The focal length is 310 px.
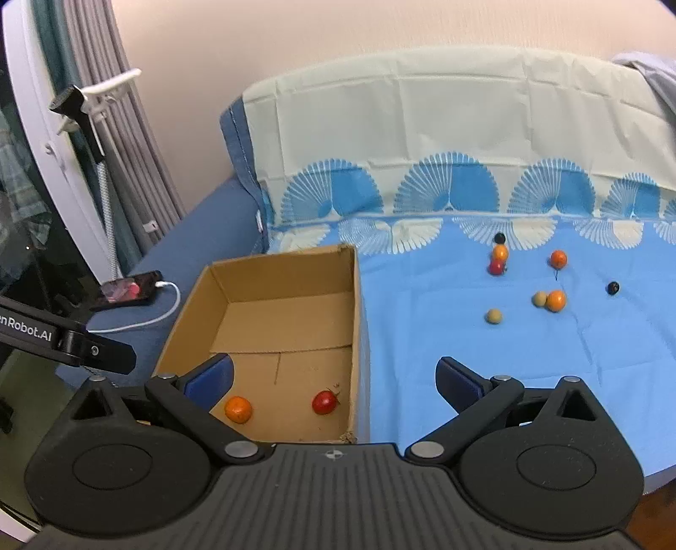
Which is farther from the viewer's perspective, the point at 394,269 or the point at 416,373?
the point at 394,269

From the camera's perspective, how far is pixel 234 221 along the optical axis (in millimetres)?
717

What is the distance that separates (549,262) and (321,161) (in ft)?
1.915

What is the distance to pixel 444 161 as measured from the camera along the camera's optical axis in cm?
68.2

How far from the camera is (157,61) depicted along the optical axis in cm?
76.1

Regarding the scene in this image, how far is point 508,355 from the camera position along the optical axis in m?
0.435

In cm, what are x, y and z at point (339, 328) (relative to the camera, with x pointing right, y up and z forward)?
(0.8, -7.4, 52.1)

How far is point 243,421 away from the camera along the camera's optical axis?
0.403m

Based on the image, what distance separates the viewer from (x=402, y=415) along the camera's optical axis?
0.407 meters

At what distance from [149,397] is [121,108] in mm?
1153

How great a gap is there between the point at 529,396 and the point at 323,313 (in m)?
0.483

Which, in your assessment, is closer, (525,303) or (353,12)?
(525,303)

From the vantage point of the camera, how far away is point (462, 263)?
0.618 m

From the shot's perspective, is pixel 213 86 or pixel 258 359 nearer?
pixel 258 359

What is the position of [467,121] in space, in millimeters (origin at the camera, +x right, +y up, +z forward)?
(311, 381, 624)

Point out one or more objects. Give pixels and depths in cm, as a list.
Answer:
- red fruit (324, 401): 39.4 cm
- open cardboard box (359, 322): 39.3 cm
- orange fruit (238, 408): 39.8 cm
- phone (127, 292): 47.2 cm

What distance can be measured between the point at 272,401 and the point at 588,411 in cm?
43.1

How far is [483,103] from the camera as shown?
0.592 meters
